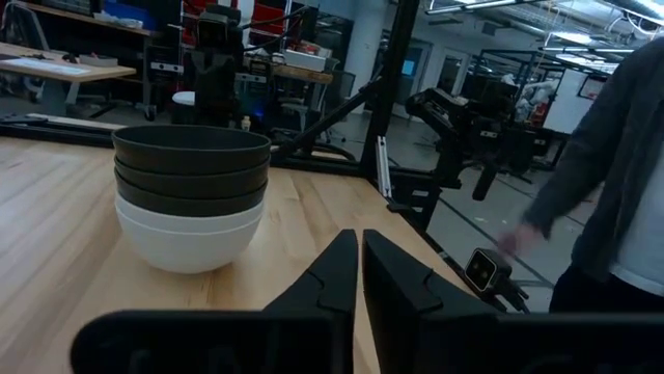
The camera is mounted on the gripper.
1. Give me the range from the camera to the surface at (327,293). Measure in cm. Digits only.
6.5
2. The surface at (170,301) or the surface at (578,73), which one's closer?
surface at (170,301)
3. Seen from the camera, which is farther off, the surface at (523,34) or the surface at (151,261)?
surface at (523,34)
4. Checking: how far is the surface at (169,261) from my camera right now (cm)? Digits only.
31.6
